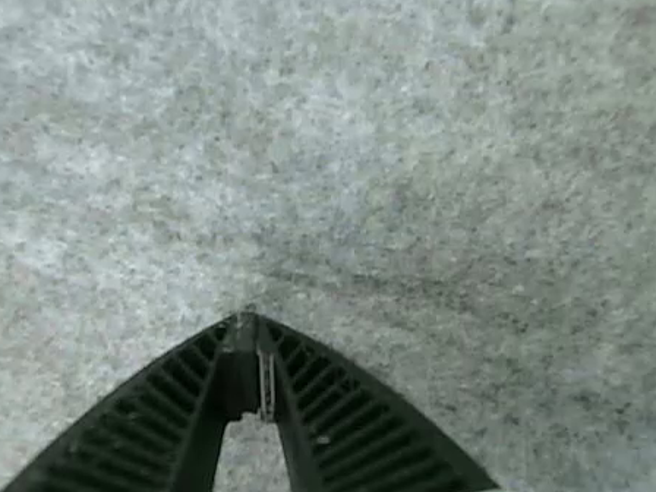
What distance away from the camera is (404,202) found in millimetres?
115

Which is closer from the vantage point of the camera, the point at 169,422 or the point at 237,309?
the point at 169,422

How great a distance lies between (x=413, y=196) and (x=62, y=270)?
6.4 cm

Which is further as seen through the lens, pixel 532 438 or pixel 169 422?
pixel 532 438

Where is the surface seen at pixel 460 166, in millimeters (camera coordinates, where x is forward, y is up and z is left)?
(113, 13, -22)

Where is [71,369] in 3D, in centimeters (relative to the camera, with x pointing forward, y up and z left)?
(12.3, -2.3, 4.8)

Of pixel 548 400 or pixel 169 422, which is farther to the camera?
pixel 548 400

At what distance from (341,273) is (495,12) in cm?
5.0

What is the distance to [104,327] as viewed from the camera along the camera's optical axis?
0.396ft

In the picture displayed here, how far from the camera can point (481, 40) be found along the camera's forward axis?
0.355ft

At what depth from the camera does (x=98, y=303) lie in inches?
4.71

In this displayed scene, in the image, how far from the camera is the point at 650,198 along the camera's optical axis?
114mm

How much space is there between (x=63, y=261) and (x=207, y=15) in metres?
0.050

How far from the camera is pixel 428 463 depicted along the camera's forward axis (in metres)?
0.088

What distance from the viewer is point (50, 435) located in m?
0.126

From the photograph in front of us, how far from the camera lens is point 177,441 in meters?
0.094

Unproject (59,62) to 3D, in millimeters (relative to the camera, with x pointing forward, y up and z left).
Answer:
(109, 31, 45)

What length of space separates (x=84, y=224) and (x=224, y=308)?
29mm

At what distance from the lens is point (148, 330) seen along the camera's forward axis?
0.121 metres

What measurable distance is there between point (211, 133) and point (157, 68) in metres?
0.014

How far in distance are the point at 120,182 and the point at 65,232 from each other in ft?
0.045
